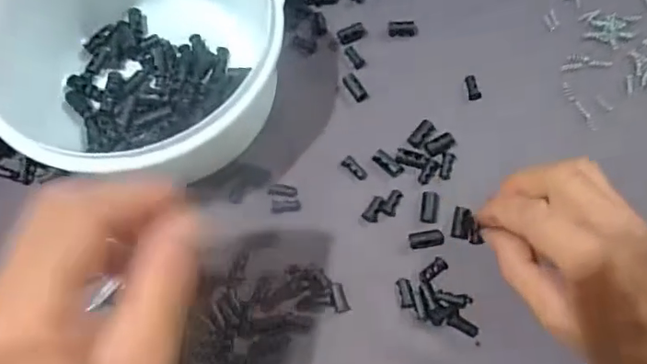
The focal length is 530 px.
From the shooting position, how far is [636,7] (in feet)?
1.161

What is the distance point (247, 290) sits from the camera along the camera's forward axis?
0.310 m

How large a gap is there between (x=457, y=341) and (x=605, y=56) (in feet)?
0.707

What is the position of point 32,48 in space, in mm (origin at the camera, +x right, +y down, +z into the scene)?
(-171, -79, 320)

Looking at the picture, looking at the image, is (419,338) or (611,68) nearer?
(419,338)

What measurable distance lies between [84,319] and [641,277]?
23.1 centimetres

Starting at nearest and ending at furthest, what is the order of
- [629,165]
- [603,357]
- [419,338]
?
[603,357] < [419,338] < [629,165]

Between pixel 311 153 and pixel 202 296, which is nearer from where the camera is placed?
pixel 202 296

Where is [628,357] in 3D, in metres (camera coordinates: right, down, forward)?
(0.141, 0.082, 0.239)

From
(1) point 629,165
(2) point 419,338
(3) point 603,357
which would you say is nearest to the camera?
(3) point 603,357

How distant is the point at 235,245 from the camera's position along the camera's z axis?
12.40 inches

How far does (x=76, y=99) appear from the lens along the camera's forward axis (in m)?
0.347

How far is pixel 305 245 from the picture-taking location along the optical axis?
31.7cm

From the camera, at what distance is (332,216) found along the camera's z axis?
321mm

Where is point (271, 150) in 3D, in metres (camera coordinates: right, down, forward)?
(-0.032, -0.020, 0.337)

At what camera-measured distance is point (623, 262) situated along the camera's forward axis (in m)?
0.230

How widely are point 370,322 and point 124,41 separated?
237 mm

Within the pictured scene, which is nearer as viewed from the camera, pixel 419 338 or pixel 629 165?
pixel 419 338

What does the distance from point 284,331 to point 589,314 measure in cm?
16.1

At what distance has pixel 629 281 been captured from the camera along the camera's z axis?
229mm

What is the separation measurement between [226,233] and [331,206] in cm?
6.4

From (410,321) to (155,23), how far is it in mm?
264

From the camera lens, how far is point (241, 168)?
1.085 ft
